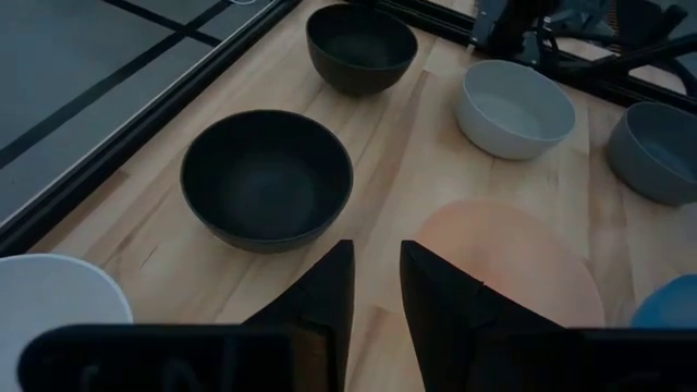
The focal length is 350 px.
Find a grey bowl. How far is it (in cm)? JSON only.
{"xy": [637, 148], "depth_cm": 46.6}
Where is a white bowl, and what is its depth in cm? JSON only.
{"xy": [516, 114], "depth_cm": 54.7}
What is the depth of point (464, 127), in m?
0.489
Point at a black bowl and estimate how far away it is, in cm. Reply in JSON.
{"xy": [364, 47], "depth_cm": 52.7}
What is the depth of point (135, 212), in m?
0.348
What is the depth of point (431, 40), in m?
0.631
